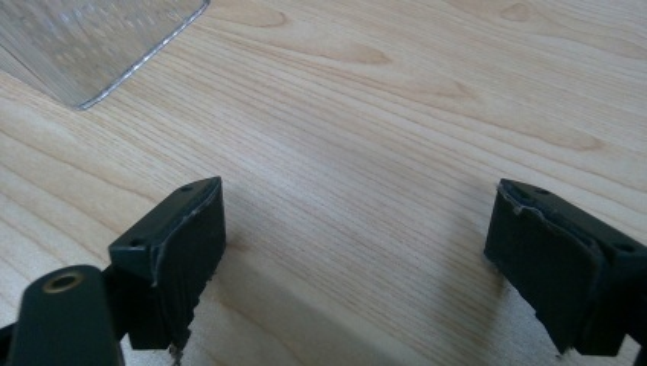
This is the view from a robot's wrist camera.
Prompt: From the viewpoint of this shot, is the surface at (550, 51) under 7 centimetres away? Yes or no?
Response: No.

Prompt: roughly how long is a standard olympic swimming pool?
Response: 50 metres

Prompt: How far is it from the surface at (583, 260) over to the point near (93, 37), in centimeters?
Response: roughly 15.6 centimetres

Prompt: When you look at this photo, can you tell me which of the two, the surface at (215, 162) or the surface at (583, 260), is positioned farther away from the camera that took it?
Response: The surface at (215, 162) lies farther out.

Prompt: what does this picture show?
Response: two black gripper fingers over a light wood-grain surface, with part of a clear plastic-looking item in the top left corner.

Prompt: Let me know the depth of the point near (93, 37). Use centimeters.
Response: Somewhere near 11.7 centimetres.

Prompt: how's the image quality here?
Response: a bit soft and grainy, but clear enough

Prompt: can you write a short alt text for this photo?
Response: an open black gripper above a pale wooden-looking tabletop.

